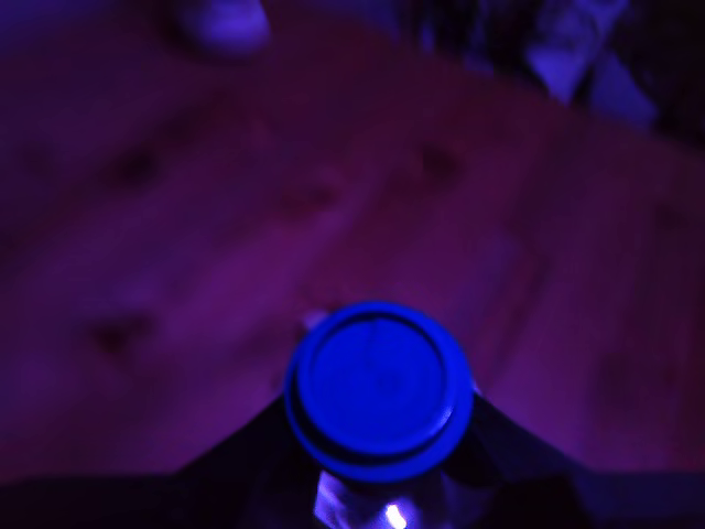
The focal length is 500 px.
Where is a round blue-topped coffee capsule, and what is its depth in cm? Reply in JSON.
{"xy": [378, 391], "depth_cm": 9.2}
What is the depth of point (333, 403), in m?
0.091
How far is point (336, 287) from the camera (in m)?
0.321
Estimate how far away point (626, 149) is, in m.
0.440
